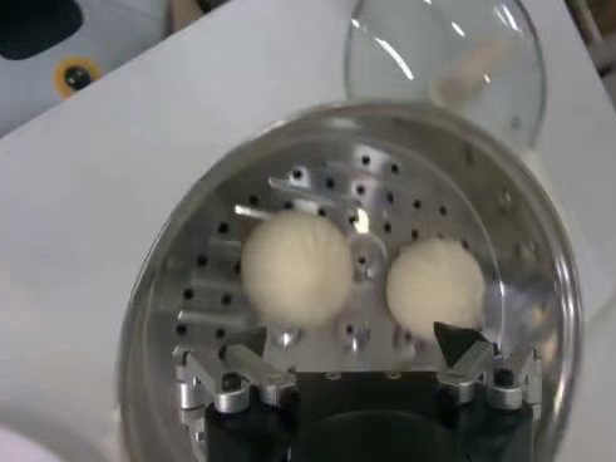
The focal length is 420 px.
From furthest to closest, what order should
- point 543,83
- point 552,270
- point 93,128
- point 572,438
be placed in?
point 543,83 → point 572,438 → point 93,128 → point 552,270

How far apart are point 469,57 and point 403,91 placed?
0.261ft

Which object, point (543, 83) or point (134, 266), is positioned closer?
point (134, 266)

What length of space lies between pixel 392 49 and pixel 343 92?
8.3 cm

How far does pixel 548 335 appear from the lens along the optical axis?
29.0cm

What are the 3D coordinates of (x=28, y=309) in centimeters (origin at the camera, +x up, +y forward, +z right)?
(-7.0, 38.3, -24.8)

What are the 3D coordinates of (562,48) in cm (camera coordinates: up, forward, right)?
(24.6, 53.7, 34.3)

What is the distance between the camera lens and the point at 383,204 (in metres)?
0.313

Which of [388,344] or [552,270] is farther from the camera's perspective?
[388,344]

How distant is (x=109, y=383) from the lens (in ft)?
1.315

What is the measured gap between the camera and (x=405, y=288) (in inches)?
11.39

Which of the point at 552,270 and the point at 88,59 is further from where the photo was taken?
the point at 88,59

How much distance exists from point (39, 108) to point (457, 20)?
2.638 feet

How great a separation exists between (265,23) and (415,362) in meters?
0.365

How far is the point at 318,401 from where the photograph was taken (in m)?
0.146

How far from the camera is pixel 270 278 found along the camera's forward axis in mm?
246

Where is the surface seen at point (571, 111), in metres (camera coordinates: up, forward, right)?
(0.163, 0.542, 0.359)

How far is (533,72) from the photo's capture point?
0.524 metres

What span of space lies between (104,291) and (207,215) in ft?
0.624

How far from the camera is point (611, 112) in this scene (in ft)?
1.849

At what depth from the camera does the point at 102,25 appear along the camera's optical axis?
89.6 centimetres

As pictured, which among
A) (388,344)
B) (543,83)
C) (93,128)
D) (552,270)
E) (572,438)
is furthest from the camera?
(543,83)

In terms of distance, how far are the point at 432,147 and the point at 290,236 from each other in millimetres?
126
